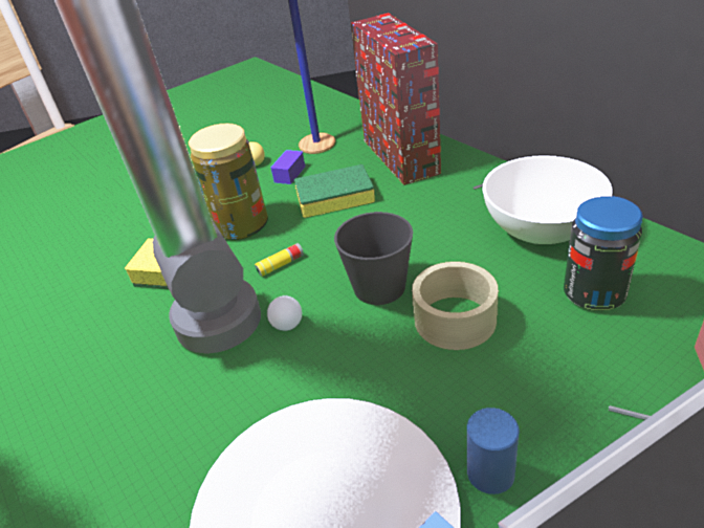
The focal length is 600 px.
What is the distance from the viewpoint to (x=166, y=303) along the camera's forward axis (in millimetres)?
772

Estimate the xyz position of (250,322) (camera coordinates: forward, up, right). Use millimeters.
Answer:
(697, -68, -118)

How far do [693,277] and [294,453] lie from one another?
1.617 ft

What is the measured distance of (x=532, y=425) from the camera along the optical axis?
22.46 inches

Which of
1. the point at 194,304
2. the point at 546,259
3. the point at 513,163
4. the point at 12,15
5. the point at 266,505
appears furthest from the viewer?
the point at 12,15

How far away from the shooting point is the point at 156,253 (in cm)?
66.4

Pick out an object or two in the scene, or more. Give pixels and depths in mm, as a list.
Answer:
- battery (279, 260): 790 mm
- cup (374, 242): 748 mm
- ball (284, 312): 682 mm
- bowl (541, 196): 831 mm

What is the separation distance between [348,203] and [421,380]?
34.2 centimetres

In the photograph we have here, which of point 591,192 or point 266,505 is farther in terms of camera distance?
point 591,192

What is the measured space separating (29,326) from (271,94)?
27.43 inches

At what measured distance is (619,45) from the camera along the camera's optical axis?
1029 millimetres

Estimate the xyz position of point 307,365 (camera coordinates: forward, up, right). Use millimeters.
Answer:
(662, -111, -49)

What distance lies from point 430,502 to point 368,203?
485 millimetres

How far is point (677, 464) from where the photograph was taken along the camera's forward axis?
13.37 inches

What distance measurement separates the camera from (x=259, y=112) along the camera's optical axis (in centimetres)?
119.3

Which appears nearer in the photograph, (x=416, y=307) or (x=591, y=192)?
(x=416, y=307)

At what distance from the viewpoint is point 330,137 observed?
105.5cm

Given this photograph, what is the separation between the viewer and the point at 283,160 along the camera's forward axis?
3.181 feet
